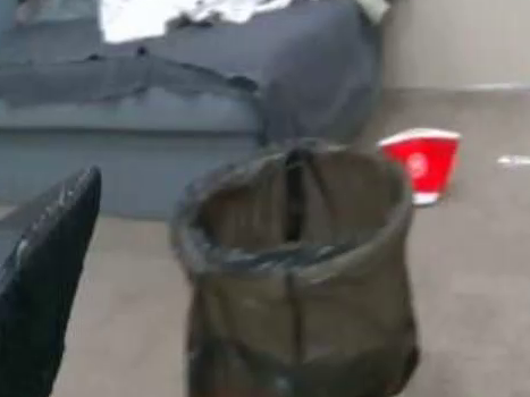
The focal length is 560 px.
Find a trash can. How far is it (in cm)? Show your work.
Pixel: (325, 373)
Opposite edges: (186, 339), (415, 330)
Size in pixels = sqrt((415 - 186)^2 + (339 - 330)^2) = 229 px
Actual size: about 22.6 cm
Depth = focal length * actual size / size in pixels = 560 * 22.6 / 229 = 55.3 cm
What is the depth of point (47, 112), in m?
1.299
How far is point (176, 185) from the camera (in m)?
1.197
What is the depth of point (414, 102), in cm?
157.5
